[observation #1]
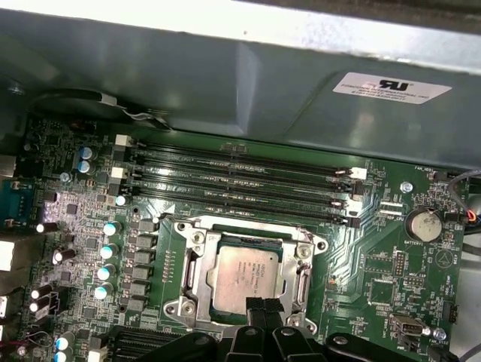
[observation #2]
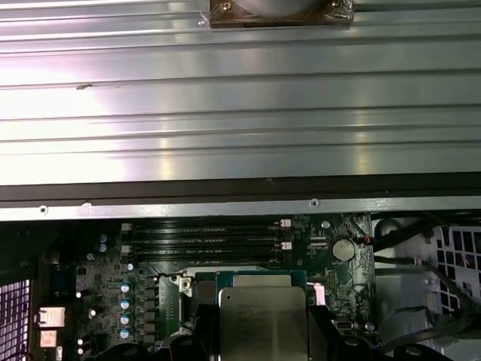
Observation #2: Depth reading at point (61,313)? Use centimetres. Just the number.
27.0
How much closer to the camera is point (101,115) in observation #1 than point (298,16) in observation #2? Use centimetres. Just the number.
15.8
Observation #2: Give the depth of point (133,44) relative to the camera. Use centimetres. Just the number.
35.8
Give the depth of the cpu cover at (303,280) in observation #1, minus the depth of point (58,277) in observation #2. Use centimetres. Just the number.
-10.2
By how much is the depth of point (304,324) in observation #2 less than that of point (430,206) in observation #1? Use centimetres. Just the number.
6.1
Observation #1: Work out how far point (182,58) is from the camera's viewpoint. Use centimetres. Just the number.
10.0
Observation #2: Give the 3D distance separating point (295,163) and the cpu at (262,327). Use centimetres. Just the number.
22.1
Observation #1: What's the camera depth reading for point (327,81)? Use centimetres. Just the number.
9.2
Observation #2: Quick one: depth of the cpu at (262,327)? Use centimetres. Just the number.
13.9
